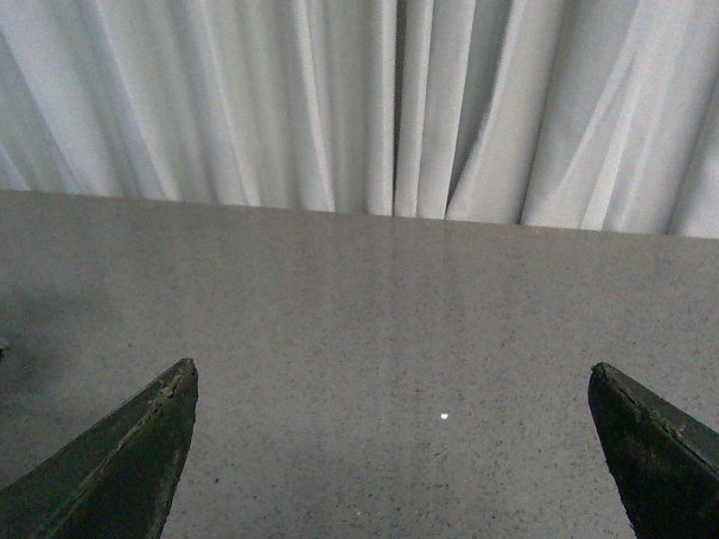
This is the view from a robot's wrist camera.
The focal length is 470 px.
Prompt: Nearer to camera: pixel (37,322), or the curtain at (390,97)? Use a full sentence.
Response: Between pixel (37,322) and the curtain at (390,97), the one more in the foreground is pixel (37,322).

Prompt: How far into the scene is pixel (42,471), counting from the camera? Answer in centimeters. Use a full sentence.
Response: The z-distance from the camera to pixel (42,471) is 6.6 centimeters.

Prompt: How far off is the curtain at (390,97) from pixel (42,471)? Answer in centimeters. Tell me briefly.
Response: Straight-line distance, pixel (42,471) to the curtain at (390,97): 58.5 centimeters.

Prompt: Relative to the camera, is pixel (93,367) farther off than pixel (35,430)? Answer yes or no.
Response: yes

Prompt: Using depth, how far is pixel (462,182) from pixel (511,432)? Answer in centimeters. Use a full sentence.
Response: The real-world distance between pixel (462,182) and pixel (511,432) is approximately 36.0 centimeters.

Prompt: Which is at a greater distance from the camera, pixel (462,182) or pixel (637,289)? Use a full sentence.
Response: Comparing pixel (462,182) with pixel (637,289), the object at greater depth is pixel (462,182).

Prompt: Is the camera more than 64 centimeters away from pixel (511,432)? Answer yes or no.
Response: no

